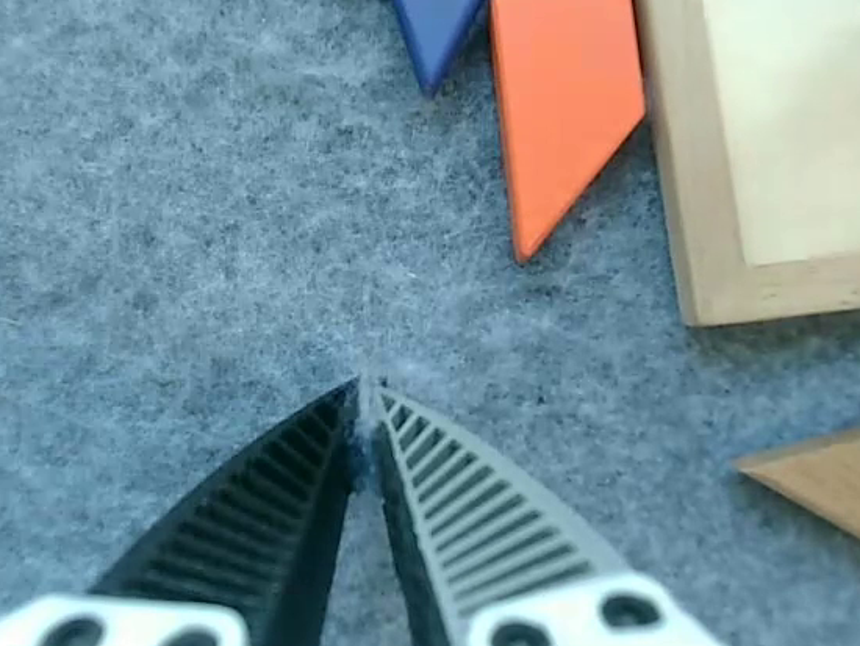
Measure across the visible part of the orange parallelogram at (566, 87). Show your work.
Real size ≈ 2.5 cm
Edges: (498, 95), (641, 79)
Size in pixels = sqrt((641 - 498)^2 + (95 - 79)^2) = 144 px
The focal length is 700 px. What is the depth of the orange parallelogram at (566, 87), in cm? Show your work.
Distance from the camera = focal length * real size / size in pixels = 700 * 2.5 / 144 = 12.2 cm
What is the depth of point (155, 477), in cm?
13.2
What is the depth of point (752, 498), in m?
0.126
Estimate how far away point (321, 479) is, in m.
0.101
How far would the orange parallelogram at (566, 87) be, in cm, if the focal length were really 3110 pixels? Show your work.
Distance from the camera = focal length * real size / size in pixels = 3110 * 2.5 / 144 = 54.0 cm
